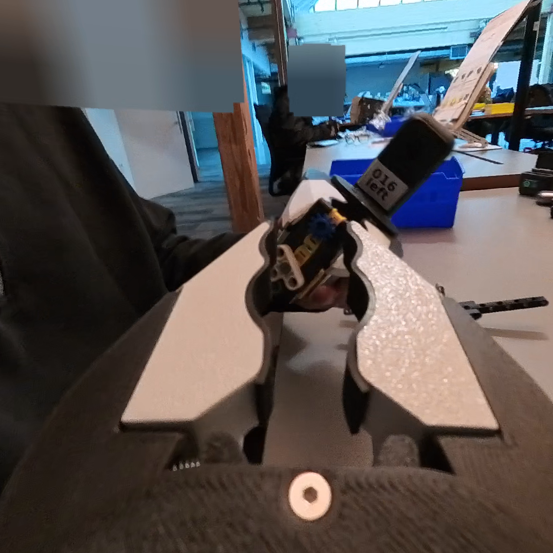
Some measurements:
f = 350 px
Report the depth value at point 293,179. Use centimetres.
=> roughly 240.4 centimetres
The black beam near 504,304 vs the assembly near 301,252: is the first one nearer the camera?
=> no
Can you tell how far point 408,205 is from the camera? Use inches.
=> roughly 24.2 inches
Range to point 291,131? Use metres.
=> roughly 2.252 metres
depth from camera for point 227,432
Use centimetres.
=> roughly 7.1 centimetres
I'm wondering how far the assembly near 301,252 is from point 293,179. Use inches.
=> roughly 91.9 inches
